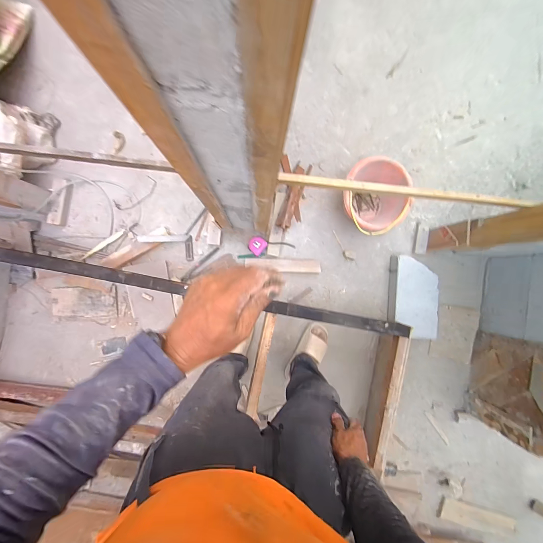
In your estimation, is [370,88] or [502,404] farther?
[370,88]

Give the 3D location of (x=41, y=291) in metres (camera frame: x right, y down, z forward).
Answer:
(-1.055, 0.093, 1.248)

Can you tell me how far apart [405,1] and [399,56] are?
22.3 cm

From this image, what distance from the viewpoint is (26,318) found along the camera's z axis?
4.083ft

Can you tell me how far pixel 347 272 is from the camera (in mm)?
1293

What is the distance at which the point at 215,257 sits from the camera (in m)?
1.284

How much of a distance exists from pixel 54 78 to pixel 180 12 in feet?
5.210

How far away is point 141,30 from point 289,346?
119.9 centimetres

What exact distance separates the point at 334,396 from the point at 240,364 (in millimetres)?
478

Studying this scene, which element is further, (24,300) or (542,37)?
(542,37)

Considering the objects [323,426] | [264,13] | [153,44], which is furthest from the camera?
[323,426]

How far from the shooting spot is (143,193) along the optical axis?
1.254m

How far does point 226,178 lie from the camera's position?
0.541 metres

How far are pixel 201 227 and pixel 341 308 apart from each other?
0.764 meters

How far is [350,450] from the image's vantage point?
21.57 inches

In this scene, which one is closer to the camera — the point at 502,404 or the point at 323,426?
the point at 323,426

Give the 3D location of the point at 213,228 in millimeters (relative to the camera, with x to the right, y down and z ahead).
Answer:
(-265, -196, 1245)

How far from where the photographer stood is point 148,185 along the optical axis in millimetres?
1251

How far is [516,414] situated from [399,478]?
58.4cm

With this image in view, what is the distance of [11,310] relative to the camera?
1220 millimetres

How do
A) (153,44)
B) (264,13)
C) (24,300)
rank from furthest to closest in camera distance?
(24,300) → (153,44) → (264,13)

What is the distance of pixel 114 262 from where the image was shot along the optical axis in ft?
3.918

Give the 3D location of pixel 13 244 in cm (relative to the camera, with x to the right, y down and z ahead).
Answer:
(-110.8, -11.6, 116.9)
